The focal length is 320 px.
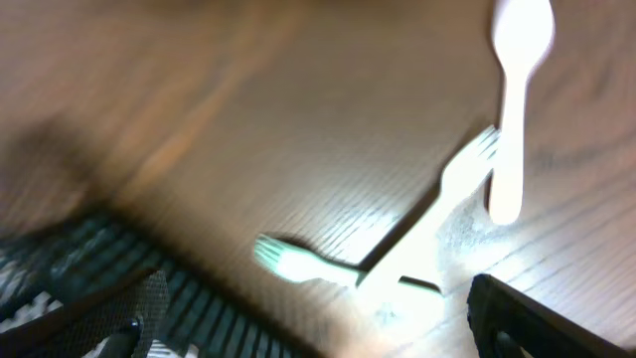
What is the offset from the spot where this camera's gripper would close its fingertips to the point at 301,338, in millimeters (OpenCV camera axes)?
(-12, 108, 190)

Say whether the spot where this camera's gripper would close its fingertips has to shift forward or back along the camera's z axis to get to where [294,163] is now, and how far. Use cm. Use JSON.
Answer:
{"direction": "forward", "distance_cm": 14.3}

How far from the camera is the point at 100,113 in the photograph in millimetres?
237

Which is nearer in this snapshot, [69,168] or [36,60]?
[36,60]

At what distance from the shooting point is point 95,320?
0.069 meters

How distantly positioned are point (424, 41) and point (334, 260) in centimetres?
17.2

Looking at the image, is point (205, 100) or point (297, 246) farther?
point (297, 246)

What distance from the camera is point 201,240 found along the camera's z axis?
0.861 feet

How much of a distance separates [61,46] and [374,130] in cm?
22.8

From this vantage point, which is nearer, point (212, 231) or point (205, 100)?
point (205, 100)

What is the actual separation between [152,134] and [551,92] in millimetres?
279

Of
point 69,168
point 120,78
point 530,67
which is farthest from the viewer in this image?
point 69,168

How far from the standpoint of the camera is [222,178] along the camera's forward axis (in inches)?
9.66

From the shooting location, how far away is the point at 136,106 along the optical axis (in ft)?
0.767

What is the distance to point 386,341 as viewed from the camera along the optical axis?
27.9 centimetres

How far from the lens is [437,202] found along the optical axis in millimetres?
239

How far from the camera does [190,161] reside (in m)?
0.243

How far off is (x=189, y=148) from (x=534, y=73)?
0.798ft

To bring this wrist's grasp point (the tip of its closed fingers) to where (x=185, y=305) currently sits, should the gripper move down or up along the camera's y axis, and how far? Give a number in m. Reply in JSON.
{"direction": "down", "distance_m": 0.059}

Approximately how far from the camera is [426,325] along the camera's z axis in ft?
0.891

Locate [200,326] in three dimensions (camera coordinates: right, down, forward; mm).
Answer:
(-82, 106, 228)

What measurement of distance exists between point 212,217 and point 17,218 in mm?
169

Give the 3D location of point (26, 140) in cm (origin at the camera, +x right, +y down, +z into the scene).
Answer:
(-22.4, -2.9, 24.7)

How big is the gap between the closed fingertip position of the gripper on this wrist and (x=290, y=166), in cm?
15.1

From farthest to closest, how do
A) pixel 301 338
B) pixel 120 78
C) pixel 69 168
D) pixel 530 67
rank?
pixel 301 338
pixel 69 168
pixel 120 78
pixel 530 67

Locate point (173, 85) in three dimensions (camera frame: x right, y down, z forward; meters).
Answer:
(-0.100, -0.065, 0.227)

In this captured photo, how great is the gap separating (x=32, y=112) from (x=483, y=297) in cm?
31.2
